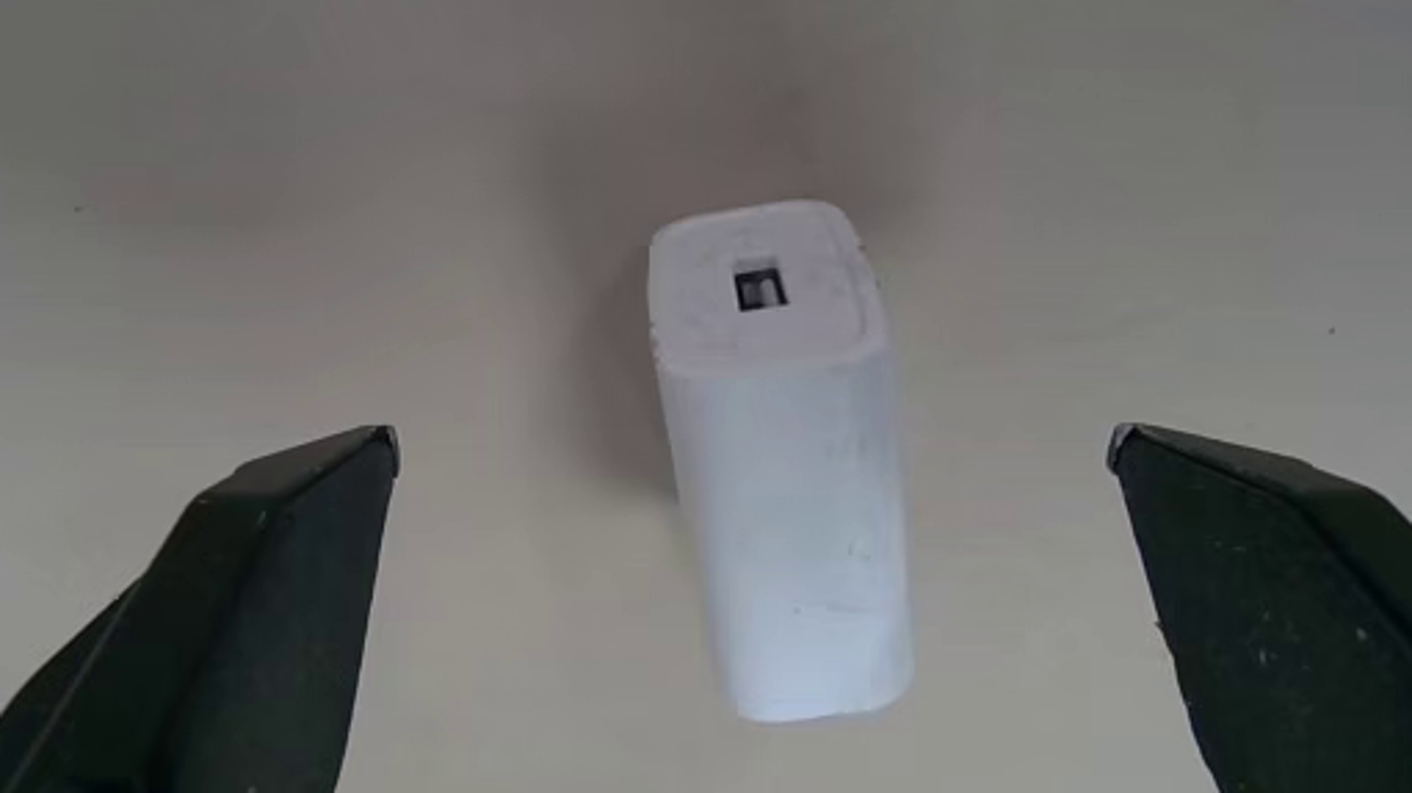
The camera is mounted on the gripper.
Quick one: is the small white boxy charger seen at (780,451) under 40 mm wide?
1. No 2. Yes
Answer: 2
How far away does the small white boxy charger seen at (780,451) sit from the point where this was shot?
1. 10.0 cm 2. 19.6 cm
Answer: 1
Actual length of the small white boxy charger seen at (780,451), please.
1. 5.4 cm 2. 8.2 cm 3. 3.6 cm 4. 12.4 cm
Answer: 1
